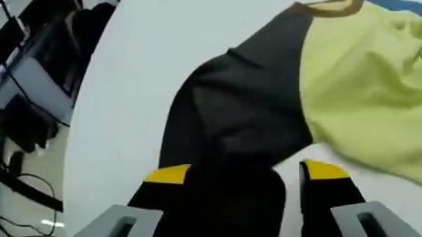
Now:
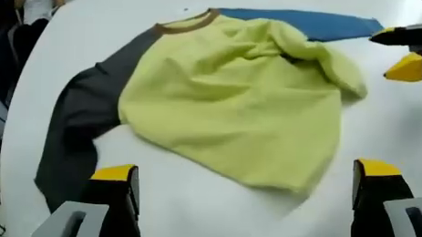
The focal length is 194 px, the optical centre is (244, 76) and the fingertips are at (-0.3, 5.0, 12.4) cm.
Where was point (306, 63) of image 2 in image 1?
out of view
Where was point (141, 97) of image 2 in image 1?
[332, 102]
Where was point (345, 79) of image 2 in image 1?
out of view
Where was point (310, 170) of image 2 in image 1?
out of view
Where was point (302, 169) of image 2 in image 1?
out of view
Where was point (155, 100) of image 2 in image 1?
[349, 107]
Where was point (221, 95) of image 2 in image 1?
[415, 101]
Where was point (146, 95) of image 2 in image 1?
[336, 99]
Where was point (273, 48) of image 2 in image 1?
out of view
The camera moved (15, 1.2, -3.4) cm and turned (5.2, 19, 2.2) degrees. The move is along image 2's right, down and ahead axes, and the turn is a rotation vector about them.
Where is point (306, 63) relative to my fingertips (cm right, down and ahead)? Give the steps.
Same point in image 1: out of view, so can't triangulate
Depth: about 24.6 cm
Right of the camera: about 8.1 cm
Down from the camera: about -1.7 cm
Offset = (right, down, depth) - fingertips = (8.1, -1.7, 24.6) - (-0.3, 5.0, 12.4) = (8.4, -6.7, 12.2) cm
Between the fingers? no
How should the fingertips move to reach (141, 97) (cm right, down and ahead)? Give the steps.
Same point in image 1: (332, 102)
Lens distortion: too large to triangulate
Depth: about 20.9 cm
Right of the camera: about -12.4 cm
Down from the camera: about 2.5 cm
Offset = (right, down, depth) - fingertips = (-12.4, 2.5, 20.9) - (-0.3, 5.0, 12.4) = (-12.1, -2.5, 8.5) cm
Between the fingers? no
